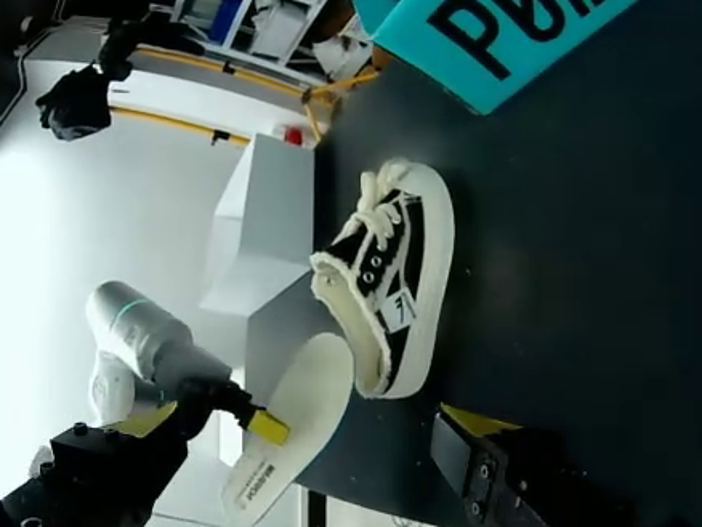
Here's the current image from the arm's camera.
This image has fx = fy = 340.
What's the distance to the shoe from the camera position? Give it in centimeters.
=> 30.9 centimeters
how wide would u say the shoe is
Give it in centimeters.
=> 13.5 centimeters
